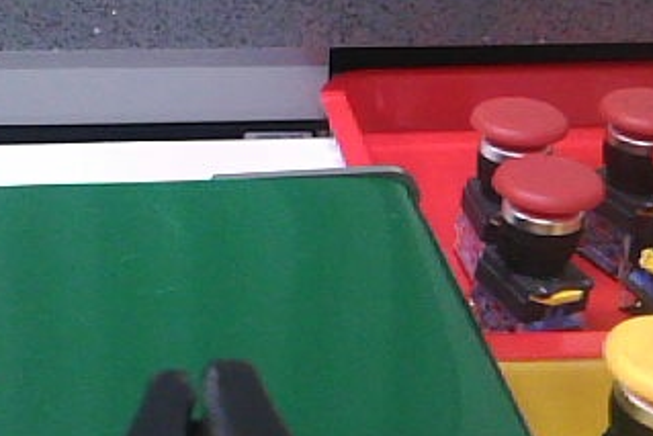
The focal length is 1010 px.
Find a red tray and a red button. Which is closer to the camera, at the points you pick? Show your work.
Red tray: at (400, 117), depth ≈ 55.9 cm
Red button: at (541, 185), depth ≈ 36.0 cm
Comparison: 36.0 < 55.9
Answer: red button
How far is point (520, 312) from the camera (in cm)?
37.1
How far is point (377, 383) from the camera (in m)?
0.281
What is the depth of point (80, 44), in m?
0.528
